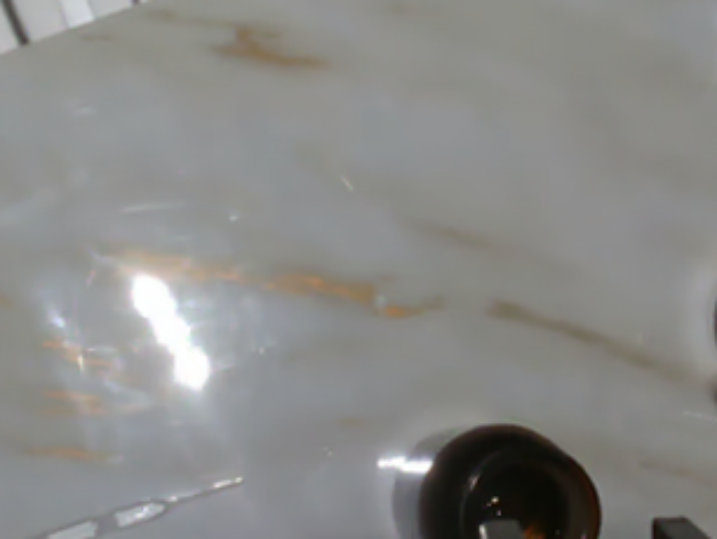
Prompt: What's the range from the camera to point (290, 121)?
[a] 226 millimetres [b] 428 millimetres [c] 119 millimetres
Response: b

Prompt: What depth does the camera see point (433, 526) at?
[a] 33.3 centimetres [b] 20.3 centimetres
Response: a

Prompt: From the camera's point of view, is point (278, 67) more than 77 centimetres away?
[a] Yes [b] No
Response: b

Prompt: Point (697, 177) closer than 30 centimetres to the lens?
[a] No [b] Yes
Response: a

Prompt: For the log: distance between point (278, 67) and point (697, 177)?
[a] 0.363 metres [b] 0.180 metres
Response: b

